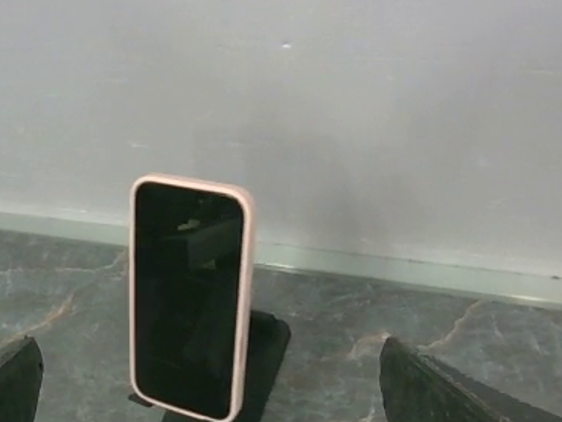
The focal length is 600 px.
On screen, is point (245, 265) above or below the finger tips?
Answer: Above.
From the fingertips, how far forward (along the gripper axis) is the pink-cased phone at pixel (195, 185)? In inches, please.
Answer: 6.6 inches.
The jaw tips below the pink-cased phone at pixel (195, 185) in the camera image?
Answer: Yes.
